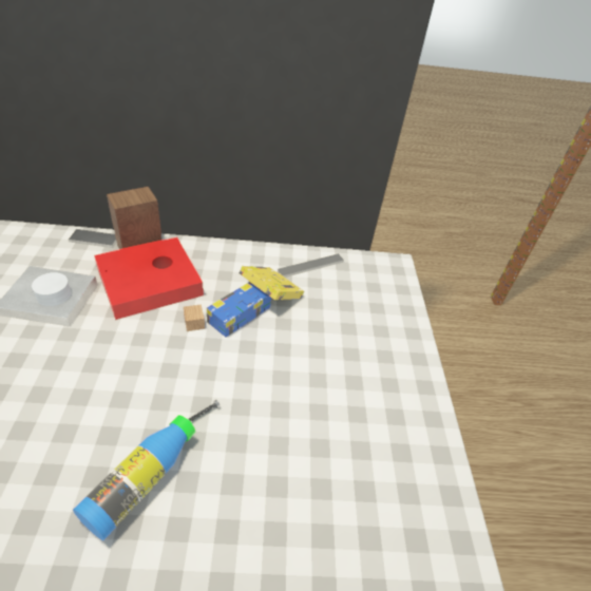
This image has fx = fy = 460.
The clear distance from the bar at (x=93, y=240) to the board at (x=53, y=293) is 9 cm.
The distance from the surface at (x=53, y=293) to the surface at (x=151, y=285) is 13 cm.
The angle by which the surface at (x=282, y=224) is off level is 90°.
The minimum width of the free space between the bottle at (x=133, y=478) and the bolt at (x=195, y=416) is 1 cm.
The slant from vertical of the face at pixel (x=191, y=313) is 89°.
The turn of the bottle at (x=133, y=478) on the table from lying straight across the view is 57°.
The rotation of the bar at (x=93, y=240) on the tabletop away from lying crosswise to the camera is 6°.
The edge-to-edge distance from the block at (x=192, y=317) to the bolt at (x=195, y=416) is 13 cm.
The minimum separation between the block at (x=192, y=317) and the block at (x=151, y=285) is 3 cm.
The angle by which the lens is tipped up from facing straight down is 47°.
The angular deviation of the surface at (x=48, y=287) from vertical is 90°.
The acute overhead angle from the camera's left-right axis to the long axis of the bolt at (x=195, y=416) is 40°.
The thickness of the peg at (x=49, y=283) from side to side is 5 cm.
